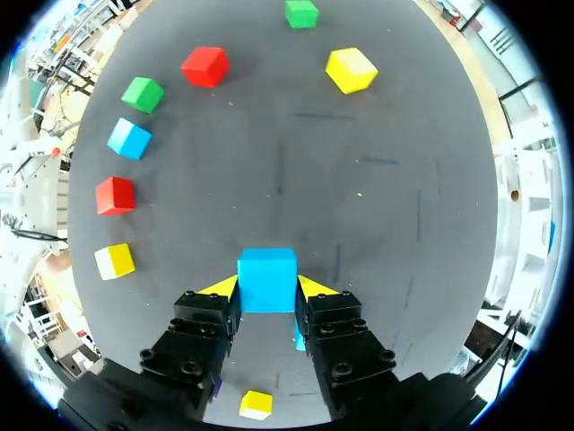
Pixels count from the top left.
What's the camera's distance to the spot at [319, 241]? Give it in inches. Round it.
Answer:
6 inches.
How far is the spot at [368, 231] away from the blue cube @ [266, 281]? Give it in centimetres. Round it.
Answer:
10 centimetres.
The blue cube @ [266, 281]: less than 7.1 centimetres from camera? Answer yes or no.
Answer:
No.
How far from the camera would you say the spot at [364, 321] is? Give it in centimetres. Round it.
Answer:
6 centimetres.
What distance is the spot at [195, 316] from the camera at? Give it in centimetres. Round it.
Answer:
6 centimetres.
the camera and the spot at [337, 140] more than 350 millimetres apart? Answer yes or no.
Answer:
No.
